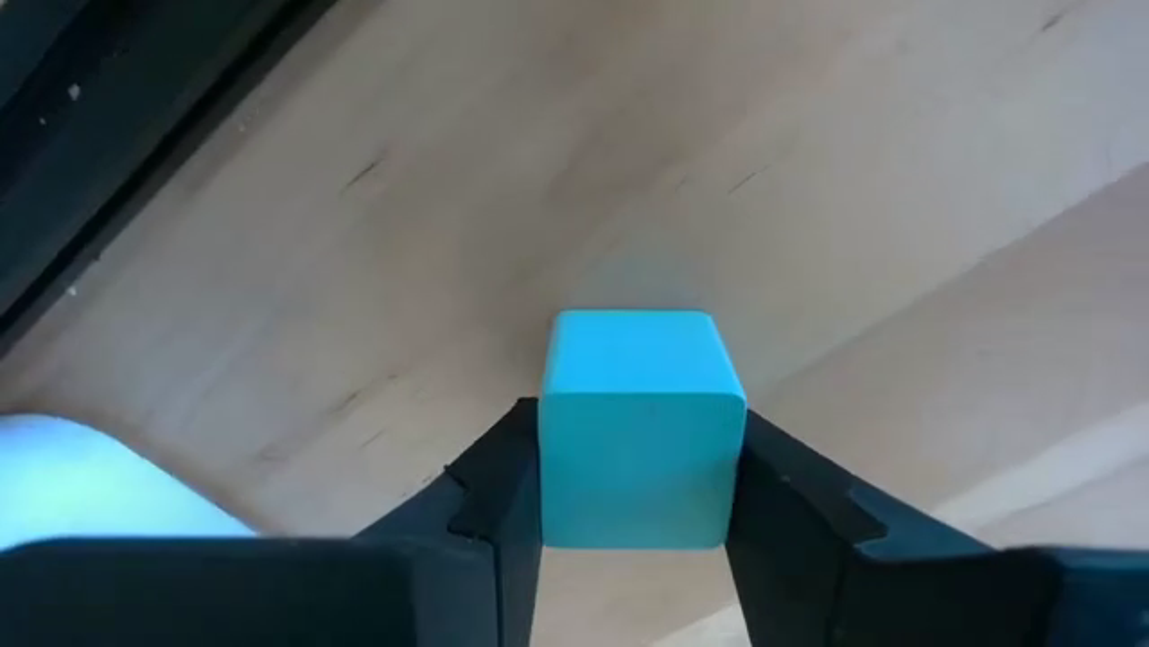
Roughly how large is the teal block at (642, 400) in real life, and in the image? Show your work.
True size ≈ 4.2 cm
Edge pixels: (642, 311), (642, 547)
Apparent size = 547 − 311 = 236 px
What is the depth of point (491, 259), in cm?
11.1
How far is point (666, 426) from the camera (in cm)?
8.5
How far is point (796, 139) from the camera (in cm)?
10.2
